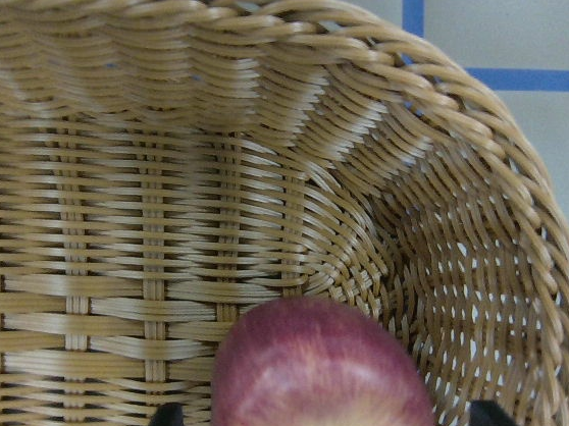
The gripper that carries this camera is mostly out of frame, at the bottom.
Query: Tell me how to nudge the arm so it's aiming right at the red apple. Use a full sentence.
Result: The in-plane displacement between the gripper axis and the red apple amounts to 0.0 inches left and 0.2 inches up.
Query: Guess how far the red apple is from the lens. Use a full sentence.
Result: The distance between the camera and the red apple comes out to 6.1 inches.
